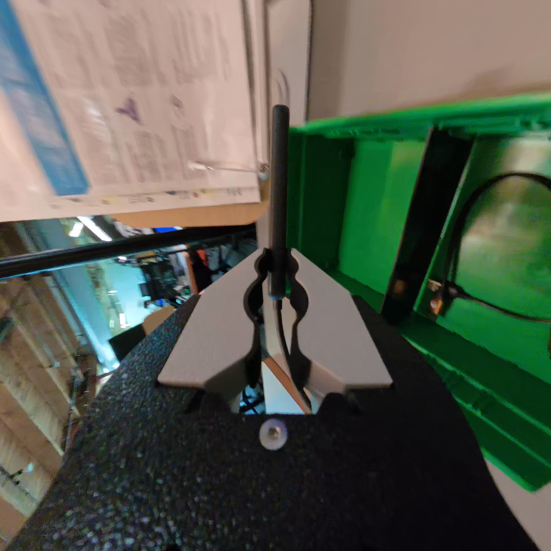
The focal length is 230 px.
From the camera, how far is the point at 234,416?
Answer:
0.053 meters from the camera.
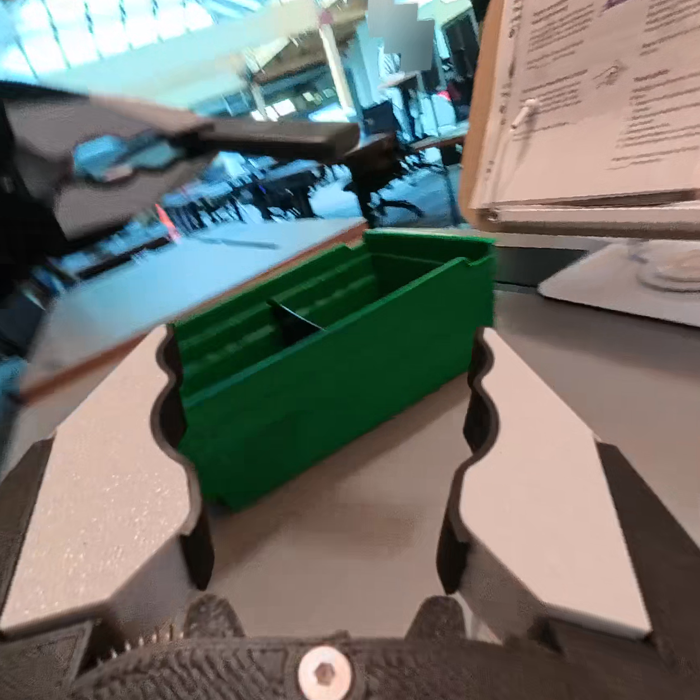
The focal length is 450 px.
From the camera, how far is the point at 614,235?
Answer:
0.337 meters from the camera.
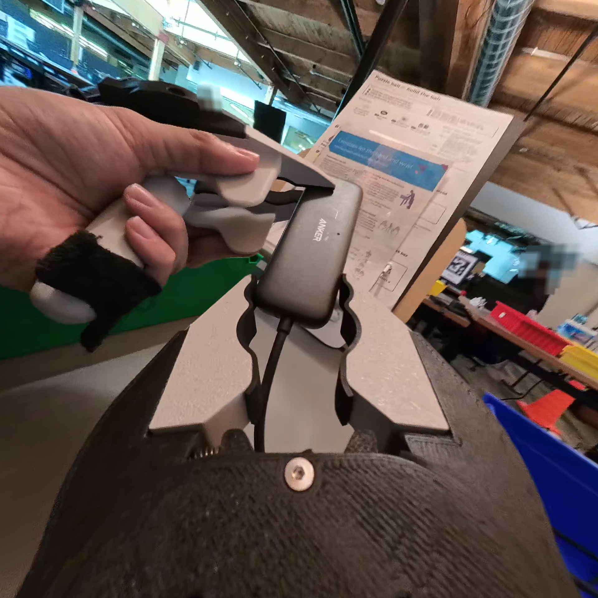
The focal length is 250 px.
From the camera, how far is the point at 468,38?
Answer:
2.541 meters from the camera.
